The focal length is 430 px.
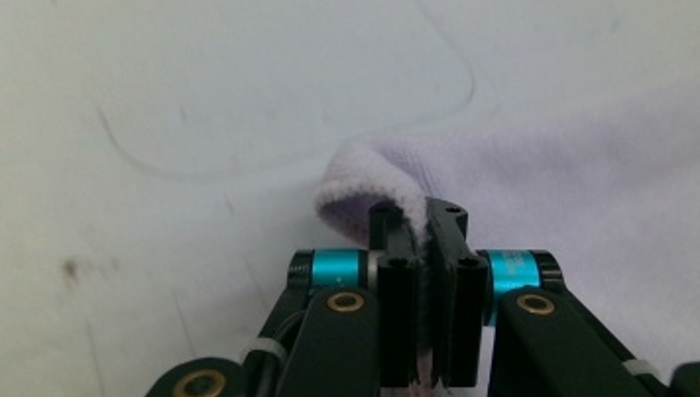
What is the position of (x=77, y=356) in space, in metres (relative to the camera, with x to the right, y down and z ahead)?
(-0.061, 0.036, 0.097)

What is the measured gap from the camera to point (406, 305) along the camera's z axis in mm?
78

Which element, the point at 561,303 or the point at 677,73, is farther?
the point at 677,73

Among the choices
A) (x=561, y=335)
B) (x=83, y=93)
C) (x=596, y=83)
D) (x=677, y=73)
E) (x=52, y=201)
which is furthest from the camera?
(x=677, y=73)

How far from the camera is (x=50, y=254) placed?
0.109 metres

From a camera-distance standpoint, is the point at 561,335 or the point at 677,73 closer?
the point at 561,335

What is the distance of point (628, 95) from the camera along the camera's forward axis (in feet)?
0.664

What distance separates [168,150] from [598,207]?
0.506ft

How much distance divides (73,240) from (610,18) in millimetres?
292

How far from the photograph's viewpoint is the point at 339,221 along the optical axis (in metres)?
0.109

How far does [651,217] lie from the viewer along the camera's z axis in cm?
16.1

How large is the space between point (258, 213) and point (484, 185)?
78 mm

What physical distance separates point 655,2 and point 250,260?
0.320 metres

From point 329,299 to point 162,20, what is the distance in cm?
14.5

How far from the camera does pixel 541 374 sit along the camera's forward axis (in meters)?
0.055

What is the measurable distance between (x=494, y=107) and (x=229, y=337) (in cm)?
13.8

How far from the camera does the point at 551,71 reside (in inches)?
8.02

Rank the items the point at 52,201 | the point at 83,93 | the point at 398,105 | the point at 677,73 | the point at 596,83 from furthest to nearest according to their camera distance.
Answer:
1. the point at 677,73
2. the point at 596,83
3. the point at 398,105
4. the point at 83,93
5. the point at 52,201

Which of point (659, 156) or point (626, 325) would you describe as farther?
point (659, 156)

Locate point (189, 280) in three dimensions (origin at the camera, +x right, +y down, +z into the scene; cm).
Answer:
(-4.2, 2.1, 11.2)

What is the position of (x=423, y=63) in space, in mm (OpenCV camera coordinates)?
(32, -58, 185)

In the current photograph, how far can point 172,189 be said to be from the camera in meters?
0.126

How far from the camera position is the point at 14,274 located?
10.5cm
